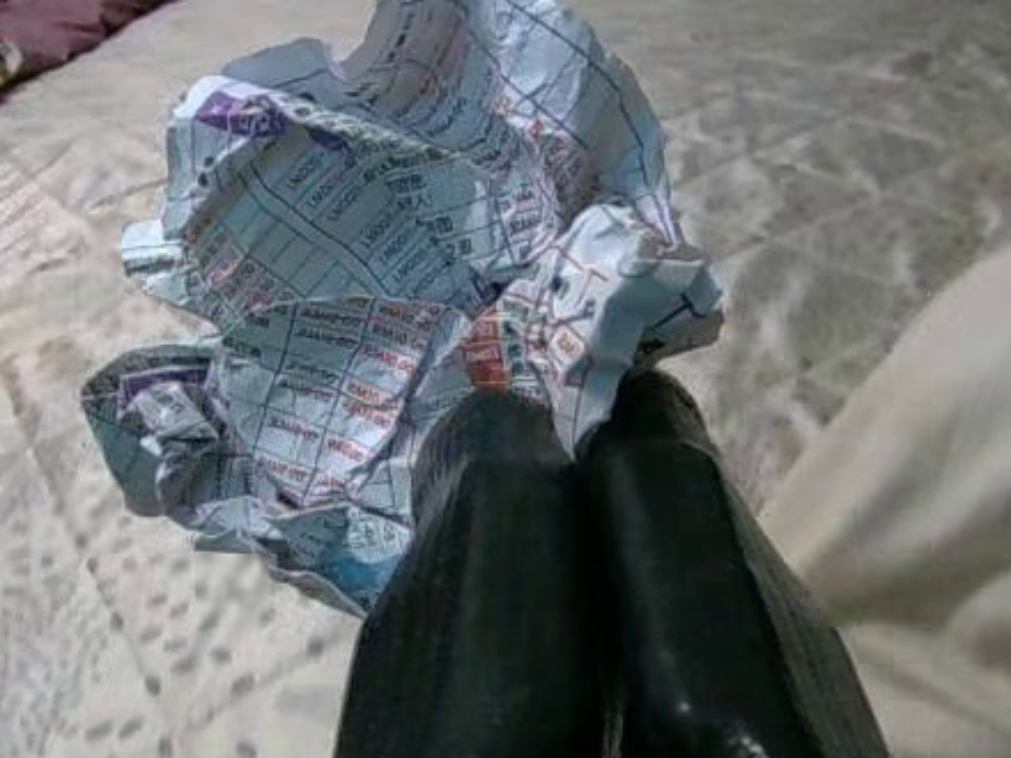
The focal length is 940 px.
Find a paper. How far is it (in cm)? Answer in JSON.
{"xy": [405, 226], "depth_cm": 11.7}
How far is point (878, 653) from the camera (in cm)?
27.1
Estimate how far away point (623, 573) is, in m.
0.066
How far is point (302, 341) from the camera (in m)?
0.122
